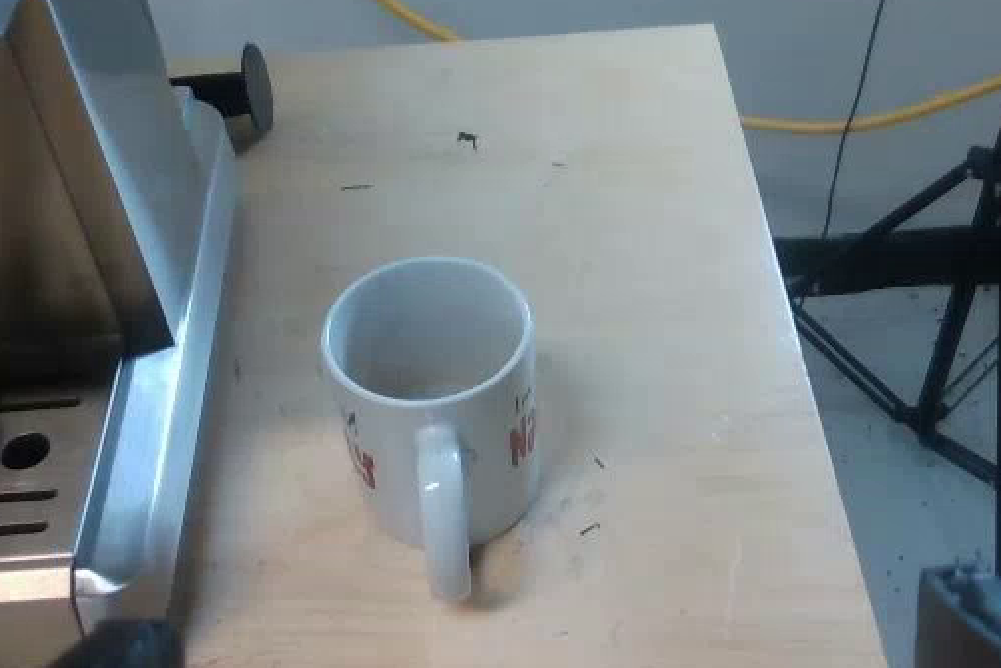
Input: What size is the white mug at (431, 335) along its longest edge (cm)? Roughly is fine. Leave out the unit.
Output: 14
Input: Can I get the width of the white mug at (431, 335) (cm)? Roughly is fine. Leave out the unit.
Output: 7
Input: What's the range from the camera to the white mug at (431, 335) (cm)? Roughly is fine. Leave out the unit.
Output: 52
